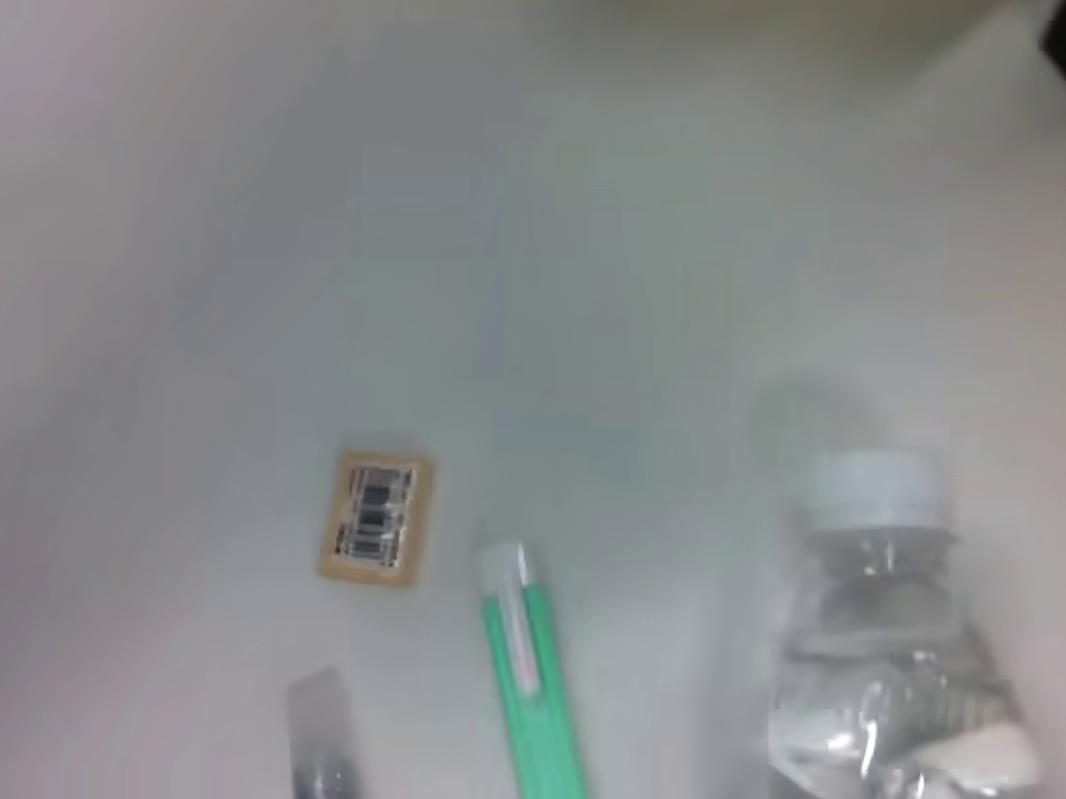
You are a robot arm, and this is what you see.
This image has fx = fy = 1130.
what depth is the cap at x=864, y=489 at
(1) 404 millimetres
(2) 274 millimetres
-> 2
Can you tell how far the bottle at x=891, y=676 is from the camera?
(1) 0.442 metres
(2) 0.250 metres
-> 2
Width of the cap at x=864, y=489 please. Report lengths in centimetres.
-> 1.9 centimetres
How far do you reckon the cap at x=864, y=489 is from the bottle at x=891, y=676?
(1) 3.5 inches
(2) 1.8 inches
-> 2
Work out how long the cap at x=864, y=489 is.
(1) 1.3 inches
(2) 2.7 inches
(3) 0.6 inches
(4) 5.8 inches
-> 1
